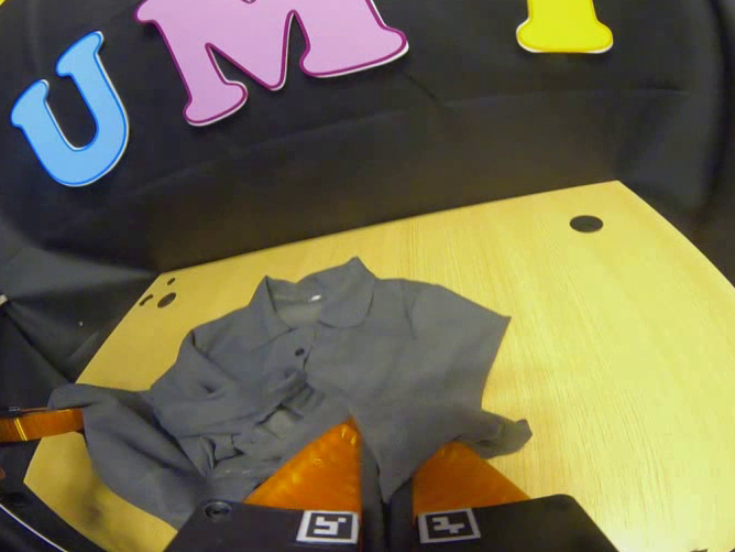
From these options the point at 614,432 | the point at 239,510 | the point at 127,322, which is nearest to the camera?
the point at 239,510

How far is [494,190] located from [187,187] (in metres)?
0.552

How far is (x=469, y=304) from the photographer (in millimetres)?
405

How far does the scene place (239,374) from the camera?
1.412ft

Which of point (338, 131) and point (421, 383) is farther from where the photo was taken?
point (338, 131)

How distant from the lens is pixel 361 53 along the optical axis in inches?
14.97

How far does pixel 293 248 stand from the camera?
0.698 metres

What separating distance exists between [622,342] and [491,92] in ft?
1.345

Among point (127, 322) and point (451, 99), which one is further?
point (127, 322)

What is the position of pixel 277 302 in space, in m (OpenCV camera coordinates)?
(-0.141, 0.048, 0.542)

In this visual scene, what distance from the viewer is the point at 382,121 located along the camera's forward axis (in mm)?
472

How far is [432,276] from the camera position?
0.498 meters

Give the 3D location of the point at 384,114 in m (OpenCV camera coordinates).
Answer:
(0.024, -0.265, 0.460)

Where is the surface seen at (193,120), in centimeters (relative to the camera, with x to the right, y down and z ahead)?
(-27.4, -27.1, 45.1)

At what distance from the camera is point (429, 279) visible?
1.621 feet

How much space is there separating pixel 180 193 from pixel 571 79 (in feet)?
2.290

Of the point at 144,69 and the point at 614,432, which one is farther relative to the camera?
the point at 144,69

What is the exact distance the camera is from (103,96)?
0.391m

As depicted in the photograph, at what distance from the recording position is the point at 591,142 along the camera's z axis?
1.537 feet

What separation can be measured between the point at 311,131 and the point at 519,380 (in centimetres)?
46.7

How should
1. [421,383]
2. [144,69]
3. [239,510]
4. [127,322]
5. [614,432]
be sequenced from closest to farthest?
1. [239,510]
2. [614,432]
3. [421,383]
4. [144,69]
5. [127,322]

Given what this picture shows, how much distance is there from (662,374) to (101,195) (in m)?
0.939

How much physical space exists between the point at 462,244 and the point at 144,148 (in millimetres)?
576
